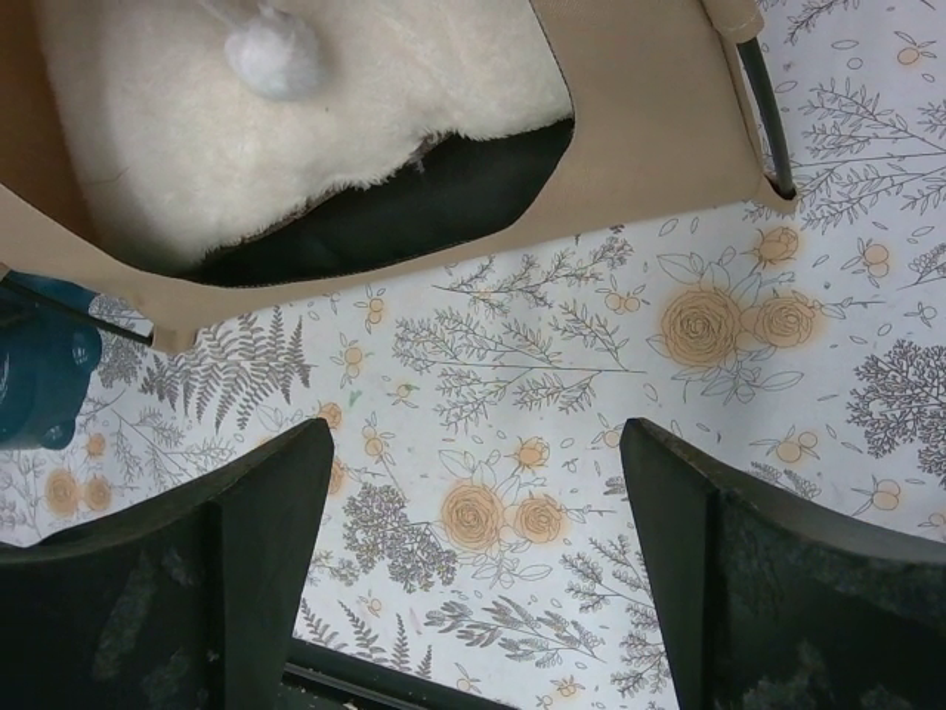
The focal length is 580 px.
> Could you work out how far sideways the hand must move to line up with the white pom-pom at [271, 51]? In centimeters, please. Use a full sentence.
Laterally, the white pom-pom at [271, 51] lies away from the gripper tips by 8.2 cm to the left.
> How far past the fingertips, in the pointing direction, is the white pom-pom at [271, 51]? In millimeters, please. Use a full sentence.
To be level with the white pom-pom at [271, 51], the gripper must still advance 167 mm.
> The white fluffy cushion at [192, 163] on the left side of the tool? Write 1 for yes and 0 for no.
1
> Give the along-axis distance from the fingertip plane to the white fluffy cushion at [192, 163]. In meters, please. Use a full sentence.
The axial distance from the jaws to the white fluffy cushion at [192, 163] is 0.196 m.
